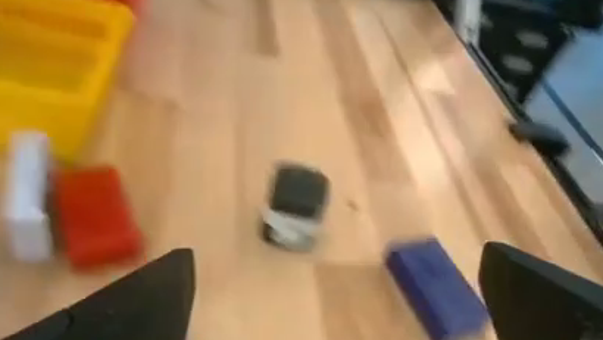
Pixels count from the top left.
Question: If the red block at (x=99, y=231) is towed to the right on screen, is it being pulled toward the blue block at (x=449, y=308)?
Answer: yes

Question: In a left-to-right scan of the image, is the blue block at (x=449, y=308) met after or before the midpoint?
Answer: after

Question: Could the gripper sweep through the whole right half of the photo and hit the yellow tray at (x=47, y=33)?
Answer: no

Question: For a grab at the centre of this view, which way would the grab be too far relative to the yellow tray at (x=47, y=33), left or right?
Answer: right

